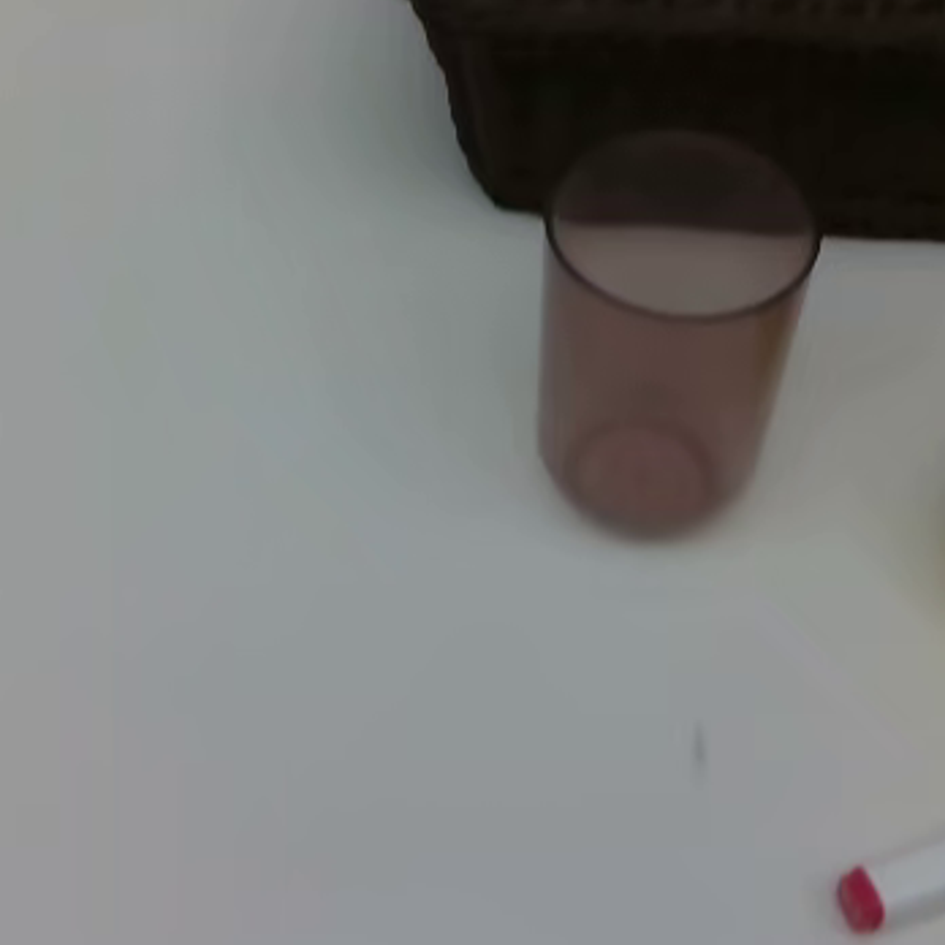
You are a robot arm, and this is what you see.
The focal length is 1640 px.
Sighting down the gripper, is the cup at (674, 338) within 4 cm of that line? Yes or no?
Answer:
no
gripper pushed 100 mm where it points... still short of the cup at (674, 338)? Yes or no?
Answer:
yes
